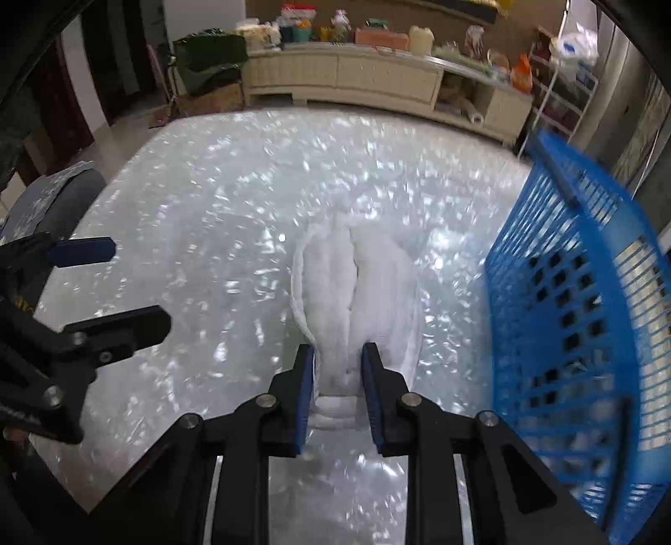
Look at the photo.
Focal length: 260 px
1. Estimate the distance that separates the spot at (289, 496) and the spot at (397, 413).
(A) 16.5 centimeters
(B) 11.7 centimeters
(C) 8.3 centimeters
B
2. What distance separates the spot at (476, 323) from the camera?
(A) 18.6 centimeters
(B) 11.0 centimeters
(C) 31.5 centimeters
A
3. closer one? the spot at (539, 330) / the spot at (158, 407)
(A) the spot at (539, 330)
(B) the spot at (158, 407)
A
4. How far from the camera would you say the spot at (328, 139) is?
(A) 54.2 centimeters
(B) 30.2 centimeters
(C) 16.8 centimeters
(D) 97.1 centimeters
B
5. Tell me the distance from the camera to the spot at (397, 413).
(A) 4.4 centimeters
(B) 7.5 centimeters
B
